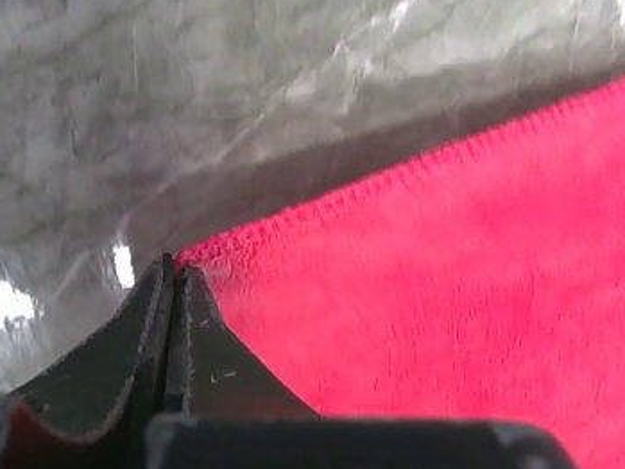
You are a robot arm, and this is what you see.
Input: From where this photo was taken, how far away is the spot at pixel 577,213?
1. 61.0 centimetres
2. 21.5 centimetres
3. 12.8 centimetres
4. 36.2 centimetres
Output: 2. 21.5 centimetres
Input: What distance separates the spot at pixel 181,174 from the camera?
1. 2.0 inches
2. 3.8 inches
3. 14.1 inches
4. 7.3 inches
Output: 4. 7.3 inches
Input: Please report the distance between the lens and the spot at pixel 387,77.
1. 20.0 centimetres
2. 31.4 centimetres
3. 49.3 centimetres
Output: 1. 20.0 centimetres
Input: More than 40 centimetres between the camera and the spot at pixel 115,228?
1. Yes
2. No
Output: 2. No
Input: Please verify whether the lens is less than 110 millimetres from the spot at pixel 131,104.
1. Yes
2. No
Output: 2. No
